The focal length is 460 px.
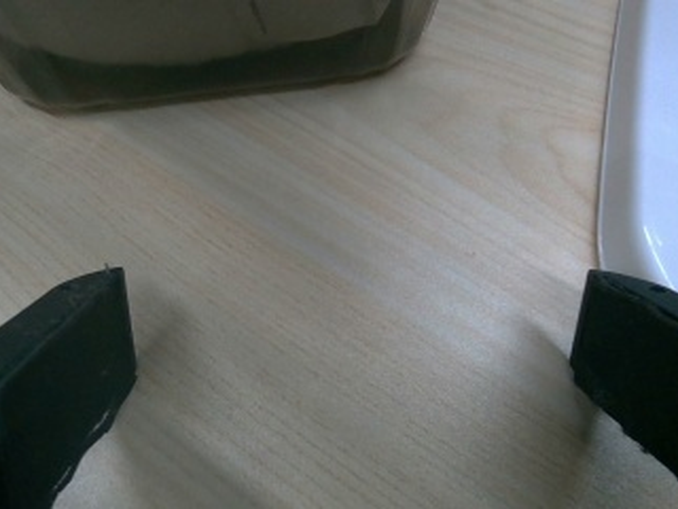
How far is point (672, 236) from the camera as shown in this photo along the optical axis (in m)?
0.108

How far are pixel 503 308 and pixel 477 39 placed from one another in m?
0.089

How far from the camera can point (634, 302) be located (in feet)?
0.240

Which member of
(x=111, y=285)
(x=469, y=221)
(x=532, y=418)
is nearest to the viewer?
(x=111, y=285)

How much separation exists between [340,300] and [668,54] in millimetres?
117

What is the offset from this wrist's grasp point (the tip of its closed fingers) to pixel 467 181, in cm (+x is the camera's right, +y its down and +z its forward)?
(3.1, -2.5, 0.8)

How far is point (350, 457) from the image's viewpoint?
8.9 centimetres

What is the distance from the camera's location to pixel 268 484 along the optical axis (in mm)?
86

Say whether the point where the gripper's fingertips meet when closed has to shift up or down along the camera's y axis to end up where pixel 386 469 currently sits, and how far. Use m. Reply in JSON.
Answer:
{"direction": "down", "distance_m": 0.035}

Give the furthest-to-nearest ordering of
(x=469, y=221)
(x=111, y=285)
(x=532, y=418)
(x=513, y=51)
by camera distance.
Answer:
(x=513, y=51), (x=469, y=221), (x=532, y=418), (x=111, y=285)

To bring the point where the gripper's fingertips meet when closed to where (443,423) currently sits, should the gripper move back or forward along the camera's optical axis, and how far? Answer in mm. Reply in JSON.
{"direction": "back", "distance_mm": 20}

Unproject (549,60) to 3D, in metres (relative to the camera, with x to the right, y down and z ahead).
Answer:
(0.064, -0.059, 0.143)

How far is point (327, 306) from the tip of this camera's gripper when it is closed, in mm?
12

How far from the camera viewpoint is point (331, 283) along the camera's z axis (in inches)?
4.15

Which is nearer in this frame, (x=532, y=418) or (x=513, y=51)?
(x=532, y=418)

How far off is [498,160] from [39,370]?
113mm

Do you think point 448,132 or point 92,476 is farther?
point 448,132

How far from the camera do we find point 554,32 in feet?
0.490

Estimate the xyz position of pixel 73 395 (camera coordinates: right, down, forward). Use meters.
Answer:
(-0.036, 0.019, 0.060)

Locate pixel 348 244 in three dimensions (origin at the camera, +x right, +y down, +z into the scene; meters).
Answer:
(0.002, -0.002, 0.110)

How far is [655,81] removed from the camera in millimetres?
129

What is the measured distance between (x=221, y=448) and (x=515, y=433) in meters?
0.058

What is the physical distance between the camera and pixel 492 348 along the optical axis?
0.101 m

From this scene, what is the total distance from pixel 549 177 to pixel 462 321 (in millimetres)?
48

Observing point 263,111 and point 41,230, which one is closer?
point 41,230

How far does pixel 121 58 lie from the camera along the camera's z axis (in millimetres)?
107
